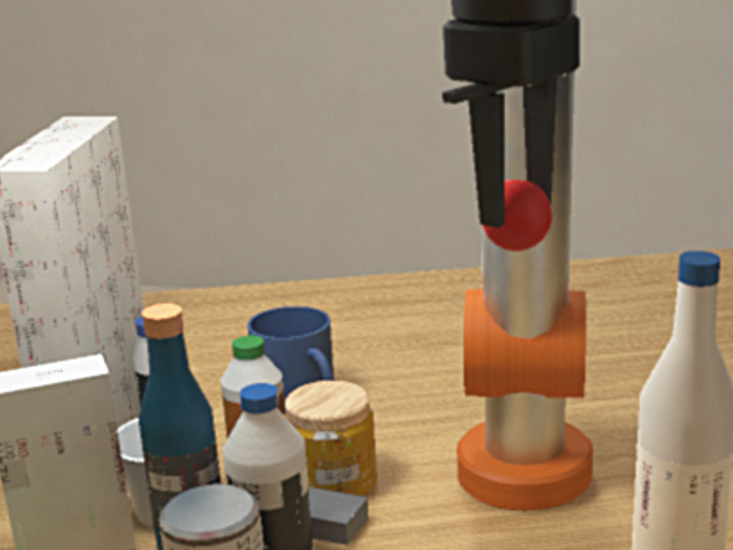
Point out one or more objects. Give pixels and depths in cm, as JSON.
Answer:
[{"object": "ball", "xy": [521, 218], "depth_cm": 67.7}, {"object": "box", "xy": [60, 464], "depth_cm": 100.1}]

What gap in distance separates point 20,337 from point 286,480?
1.029 feet

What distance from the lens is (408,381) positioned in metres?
1.336

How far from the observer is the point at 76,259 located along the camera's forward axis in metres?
1.122

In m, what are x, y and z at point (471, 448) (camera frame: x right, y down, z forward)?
(0.101, 0.166, 1.118)

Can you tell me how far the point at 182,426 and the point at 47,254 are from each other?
0.738ft

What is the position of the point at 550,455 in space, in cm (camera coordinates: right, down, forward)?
(17.2, 16.9, 108.6)

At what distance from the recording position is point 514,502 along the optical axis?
3.501 ft

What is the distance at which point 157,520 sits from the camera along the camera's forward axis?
1.010m

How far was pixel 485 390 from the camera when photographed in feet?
3.471

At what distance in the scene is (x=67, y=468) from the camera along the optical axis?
3.294 feet

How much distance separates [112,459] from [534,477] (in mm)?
369

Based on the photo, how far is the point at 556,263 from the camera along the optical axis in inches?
39.35

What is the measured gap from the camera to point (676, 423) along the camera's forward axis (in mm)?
838
